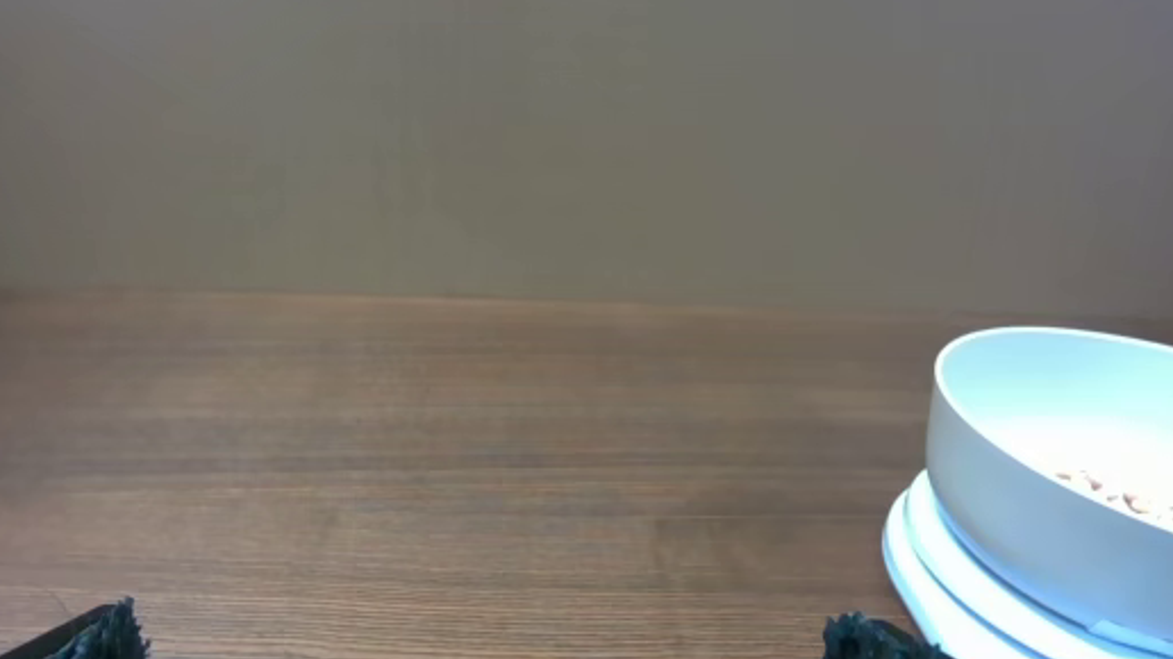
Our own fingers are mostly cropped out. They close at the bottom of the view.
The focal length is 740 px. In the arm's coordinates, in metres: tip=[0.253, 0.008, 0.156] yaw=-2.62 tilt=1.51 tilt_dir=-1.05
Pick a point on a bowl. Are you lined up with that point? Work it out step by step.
Bowl: at (1055, 398)
Where the gripper would land if it went straight down: below the picture
Offset right in the picture ~ 0.266 m
Offset up in the picture ~ 0.238 m
Picture right, in the arm's axes = (cos(yaw), sin(yaw)) = (cos(-2.62), sin(-2.62)) = (-0.867, -0.498)
Picture up, in the arm's axes = (-sin(yaw), cos(yaw)) = (0.498, -0.867)
Move = offset right * picture right + offset up * picture up = 0.266 * (-0.867, -0.498) + 0.238 * (0.498, -0.867) = (-0.112, -0.339) m
Goal = tip + move = (0.253, 0.008) + (-0.112, -0.339) = (0.141, -0.331) m
Distance to move = sqrt((-0.112)**2 + (-0.339)**2) = 0.357 m
Lined up (within 0.02 m)? 0.357 >= 0.02, so no
